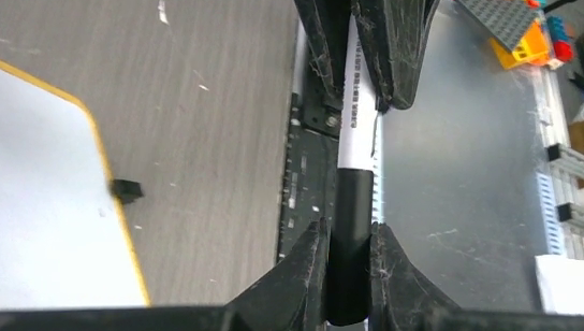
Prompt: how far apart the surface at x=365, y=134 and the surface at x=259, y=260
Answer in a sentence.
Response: I'd say 34.2 centimetres.

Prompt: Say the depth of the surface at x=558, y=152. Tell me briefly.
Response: Depth: 76.8 centimetres.

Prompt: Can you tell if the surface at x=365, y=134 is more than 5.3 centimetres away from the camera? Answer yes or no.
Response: yes

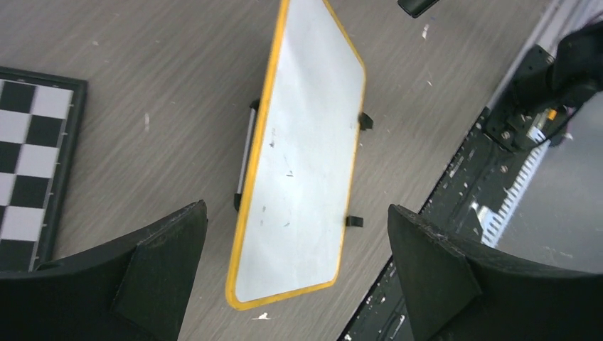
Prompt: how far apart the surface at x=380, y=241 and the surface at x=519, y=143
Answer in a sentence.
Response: I'd say 28.7 centimetres.

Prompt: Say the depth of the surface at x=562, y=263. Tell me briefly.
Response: Depth: 48.5 centimetres.

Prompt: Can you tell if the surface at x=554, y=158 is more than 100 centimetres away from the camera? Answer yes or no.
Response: no

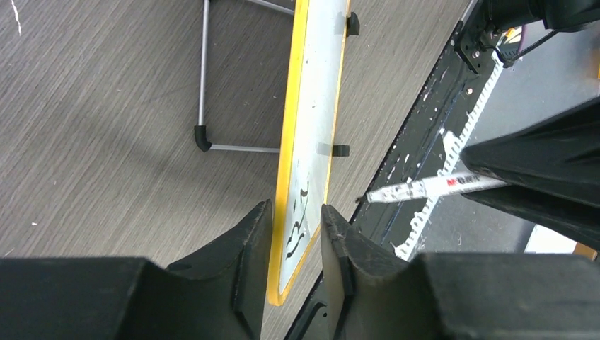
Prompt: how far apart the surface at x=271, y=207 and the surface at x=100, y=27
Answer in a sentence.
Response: I'd say 23.2 centimetres.

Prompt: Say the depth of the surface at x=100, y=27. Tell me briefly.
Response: Depth: 25.1 centimetres.

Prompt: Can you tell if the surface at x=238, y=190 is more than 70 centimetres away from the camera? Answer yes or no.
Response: no

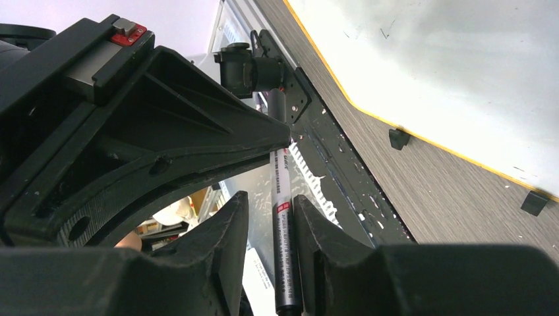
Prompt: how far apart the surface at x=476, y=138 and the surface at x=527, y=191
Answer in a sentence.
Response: I'd say 8.6 centimetres.

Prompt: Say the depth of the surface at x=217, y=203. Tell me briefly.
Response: Depth: 93.1 centimetres.

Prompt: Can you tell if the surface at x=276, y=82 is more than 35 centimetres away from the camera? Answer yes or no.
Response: yes

